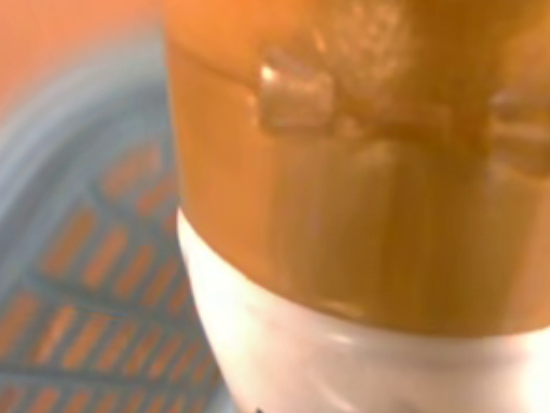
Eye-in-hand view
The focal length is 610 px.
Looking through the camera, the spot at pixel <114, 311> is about 30.2 centimeters away.
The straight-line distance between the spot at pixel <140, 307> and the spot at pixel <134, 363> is 3.3 centimeters.
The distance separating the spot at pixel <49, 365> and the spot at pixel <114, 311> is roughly 3.5 centimeters.
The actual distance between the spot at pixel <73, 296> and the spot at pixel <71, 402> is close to 5.7 centimeters.
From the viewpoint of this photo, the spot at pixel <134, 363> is 32.8 centimeters away.
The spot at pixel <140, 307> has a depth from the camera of 31.5 centimeters.
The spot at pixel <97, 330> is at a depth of 29.8 centimeters.
